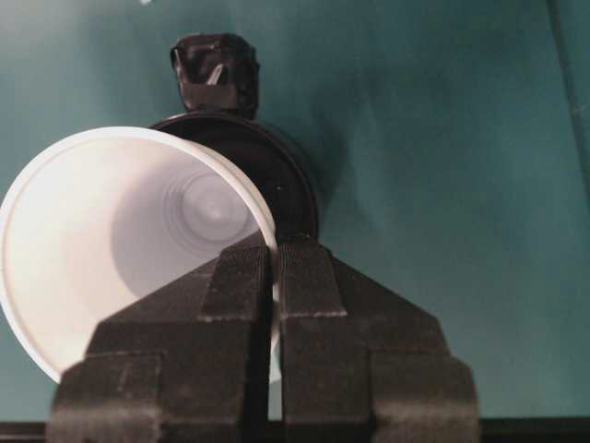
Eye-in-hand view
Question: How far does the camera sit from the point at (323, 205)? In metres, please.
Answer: 0.258 metres

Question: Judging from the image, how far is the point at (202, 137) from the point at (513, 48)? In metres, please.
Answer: 0.131 metres

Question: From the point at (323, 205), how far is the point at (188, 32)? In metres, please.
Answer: 0.093 metres

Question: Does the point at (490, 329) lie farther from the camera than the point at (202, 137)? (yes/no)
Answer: yes

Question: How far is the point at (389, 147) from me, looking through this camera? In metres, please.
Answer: 0.251 metres

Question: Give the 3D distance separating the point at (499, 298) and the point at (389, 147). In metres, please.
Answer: 0.080 metres

